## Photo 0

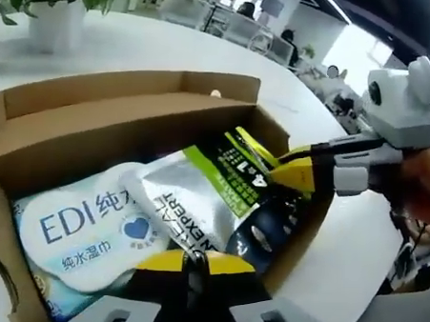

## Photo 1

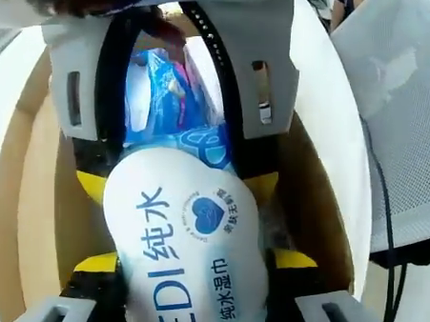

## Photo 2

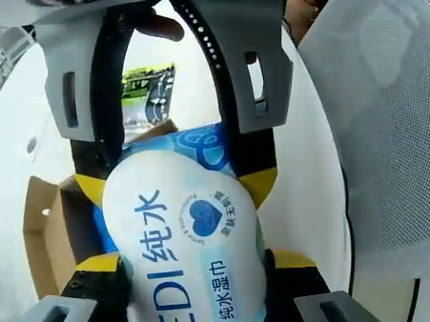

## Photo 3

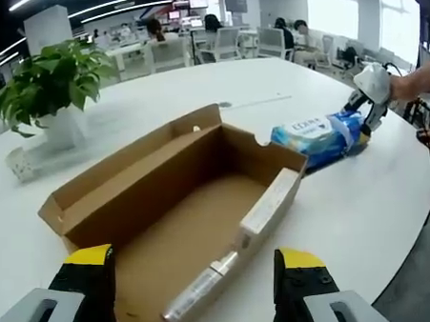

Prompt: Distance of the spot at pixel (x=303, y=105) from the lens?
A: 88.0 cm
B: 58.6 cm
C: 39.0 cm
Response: B

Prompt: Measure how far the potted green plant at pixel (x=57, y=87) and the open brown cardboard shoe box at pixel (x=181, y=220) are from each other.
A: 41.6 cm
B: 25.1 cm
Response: A

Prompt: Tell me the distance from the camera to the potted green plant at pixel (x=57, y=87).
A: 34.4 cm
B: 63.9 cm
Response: A

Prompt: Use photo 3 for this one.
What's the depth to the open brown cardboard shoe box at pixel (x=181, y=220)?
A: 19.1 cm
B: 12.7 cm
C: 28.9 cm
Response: C

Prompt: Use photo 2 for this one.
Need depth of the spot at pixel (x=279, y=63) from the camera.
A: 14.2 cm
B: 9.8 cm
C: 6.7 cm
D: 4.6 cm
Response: C

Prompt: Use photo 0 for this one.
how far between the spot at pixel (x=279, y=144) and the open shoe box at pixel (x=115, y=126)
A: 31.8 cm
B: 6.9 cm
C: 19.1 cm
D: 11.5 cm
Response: C

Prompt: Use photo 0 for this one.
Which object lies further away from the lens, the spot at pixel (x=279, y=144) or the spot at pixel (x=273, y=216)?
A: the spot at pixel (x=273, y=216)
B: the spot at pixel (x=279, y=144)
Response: B

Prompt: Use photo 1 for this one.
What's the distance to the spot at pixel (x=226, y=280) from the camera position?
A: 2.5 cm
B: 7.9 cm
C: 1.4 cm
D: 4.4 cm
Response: B

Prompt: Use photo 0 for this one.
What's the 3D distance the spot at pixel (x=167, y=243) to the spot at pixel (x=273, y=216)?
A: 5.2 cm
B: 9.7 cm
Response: B

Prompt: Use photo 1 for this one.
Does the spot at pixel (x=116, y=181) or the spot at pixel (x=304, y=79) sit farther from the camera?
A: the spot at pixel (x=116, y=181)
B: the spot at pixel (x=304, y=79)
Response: B

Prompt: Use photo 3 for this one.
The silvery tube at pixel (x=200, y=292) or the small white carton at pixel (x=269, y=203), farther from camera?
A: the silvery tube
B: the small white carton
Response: B

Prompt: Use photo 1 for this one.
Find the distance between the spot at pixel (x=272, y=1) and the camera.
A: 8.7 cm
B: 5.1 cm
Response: B

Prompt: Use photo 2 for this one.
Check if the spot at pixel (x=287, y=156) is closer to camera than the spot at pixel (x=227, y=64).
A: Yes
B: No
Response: B

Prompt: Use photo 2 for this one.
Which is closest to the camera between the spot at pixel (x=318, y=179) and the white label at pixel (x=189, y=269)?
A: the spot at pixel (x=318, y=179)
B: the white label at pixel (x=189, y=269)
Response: B

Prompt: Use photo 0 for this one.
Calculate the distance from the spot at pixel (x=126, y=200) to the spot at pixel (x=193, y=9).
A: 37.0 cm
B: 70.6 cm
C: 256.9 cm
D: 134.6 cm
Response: C

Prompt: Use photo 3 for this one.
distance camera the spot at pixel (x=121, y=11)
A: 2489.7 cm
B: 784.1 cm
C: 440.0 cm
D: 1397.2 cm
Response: C

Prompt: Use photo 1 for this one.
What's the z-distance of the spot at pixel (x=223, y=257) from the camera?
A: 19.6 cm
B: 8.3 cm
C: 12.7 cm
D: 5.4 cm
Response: B

